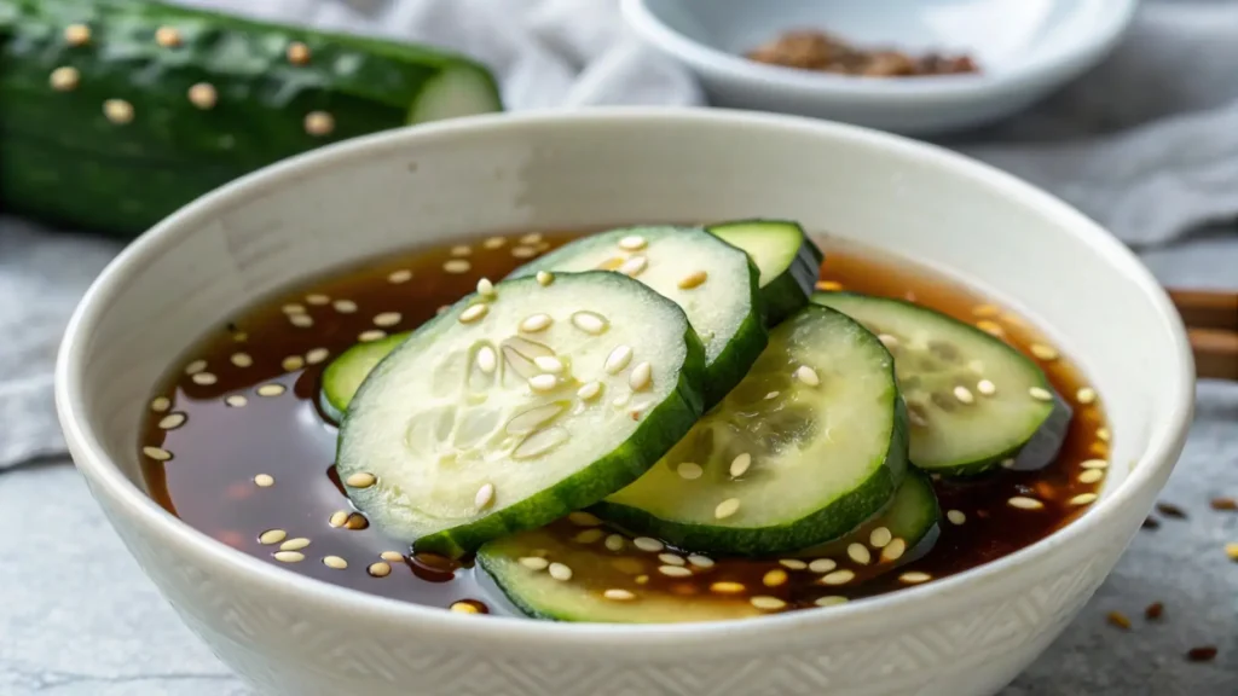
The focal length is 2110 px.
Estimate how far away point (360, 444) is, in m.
0.263
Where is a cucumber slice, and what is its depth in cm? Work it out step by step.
Location: (520, 409)
Edge pixels: (347, 488), (693, 332)
Span in pixels = √((693 − 347)² + (488 − 332)²) = 380 px
Physical span ≈ 4.6 cm
Distance from the camera = focal length × physical span ÷ span in pixels = 2110 × 4.6 ÷ 380 = 25.5 cm
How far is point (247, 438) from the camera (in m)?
0.285
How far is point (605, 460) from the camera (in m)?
0.242
